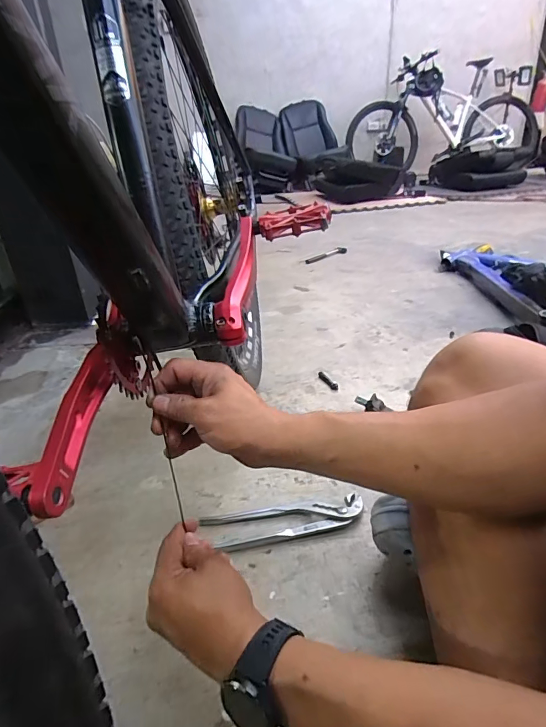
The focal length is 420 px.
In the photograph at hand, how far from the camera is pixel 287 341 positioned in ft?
3.608

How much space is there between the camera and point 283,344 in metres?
1.076

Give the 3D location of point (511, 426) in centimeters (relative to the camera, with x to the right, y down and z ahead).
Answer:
(18.5, 4.9, 32.8)

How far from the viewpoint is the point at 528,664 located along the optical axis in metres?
0.303

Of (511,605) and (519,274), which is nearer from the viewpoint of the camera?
(511,605)

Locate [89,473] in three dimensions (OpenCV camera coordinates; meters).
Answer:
(-0.296, 0.179, 0.683)

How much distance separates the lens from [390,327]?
3.773ft

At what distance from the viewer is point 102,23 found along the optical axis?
1.213 ft

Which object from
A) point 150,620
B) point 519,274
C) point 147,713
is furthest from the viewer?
point 519,274

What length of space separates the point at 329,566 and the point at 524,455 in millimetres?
300

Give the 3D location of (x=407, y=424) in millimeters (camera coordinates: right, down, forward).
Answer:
(114, 51, 356)

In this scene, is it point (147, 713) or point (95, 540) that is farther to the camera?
point (95, 540)

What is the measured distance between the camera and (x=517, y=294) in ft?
3.645

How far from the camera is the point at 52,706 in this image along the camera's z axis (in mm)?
155

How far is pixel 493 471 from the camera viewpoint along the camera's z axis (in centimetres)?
32.2

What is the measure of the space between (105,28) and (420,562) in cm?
56.3

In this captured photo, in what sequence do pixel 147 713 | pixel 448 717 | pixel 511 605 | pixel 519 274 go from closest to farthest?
pixel 448 717 → pixel 511 605 → pixel 147 713 → pixel 519 274

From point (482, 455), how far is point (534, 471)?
36 millimetres

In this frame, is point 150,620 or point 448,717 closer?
point 448,717

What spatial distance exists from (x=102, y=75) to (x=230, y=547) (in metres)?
0.533

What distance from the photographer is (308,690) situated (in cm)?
28.0

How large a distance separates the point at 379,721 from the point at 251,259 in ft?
1.361

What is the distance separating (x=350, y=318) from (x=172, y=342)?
880mm
